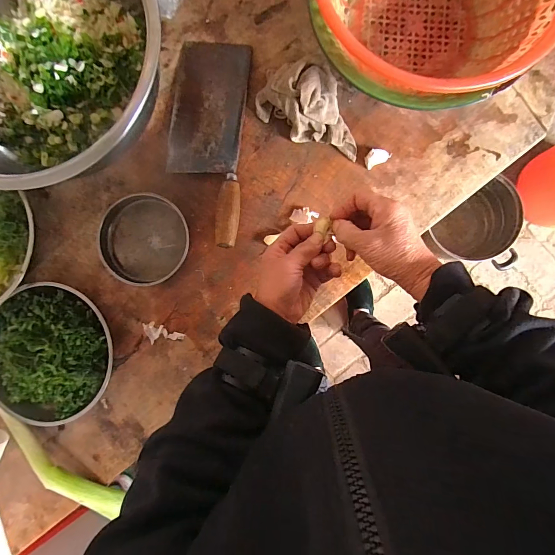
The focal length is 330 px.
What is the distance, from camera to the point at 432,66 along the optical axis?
44.9 cm

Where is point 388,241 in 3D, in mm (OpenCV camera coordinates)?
(103, -34, 308)

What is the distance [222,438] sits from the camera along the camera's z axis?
271 millimetres

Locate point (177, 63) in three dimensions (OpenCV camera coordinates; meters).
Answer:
(-0.147, -0.316, 0.488)

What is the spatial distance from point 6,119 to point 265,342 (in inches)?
20.63

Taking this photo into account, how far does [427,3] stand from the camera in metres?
0.45

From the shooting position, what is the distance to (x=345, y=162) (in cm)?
46.5

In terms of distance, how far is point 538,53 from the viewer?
356mm

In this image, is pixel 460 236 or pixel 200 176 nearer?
pixel 200 176

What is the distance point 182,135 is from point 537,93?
49.9 centimetres

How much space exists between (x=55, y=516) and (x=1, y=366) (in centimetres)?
24.6

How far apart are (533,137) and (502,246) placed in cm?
62.7

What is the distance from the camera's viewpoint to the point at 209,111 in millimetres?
475

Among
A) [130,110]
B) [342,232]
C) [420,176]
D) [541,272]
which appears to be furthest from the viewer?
[541,272]

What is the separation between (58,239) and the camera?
0.50 m

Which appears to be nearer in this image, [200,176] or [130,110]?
[130,110]

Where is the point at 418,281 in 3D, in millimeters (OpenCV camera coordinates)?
(130, 4, 306)

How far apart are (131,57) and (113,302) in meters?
0.35

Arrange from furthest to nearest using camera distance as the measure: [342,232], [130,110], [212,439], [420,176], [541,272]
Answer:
1. [541,272]
2. [420,176]
3. [130,110]
4. [342,232]
5. [212,439]

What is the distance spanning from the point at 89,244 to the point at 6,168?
14.5 cm

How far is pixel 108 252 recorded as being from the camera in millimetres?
484

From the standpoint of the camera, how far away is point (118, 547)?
0.22 meters

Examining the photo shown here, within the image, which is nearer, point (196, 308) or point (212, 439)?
point (212, 439)
